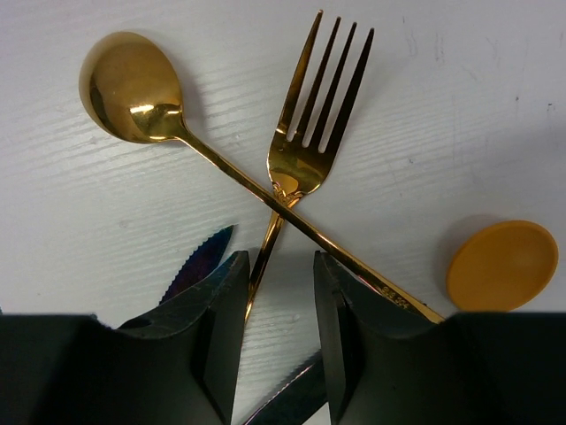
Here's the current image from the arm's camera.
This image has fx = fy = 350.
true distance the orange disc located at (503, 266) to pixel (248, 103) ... 12.1 centimetres
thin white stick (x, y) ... no thin white stick visible
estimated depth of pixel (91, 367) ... 3.9 centimetres
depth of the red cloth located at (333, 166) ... not in view
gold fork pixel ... (296, 166)
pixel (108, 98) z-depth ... 14.3 centimetres
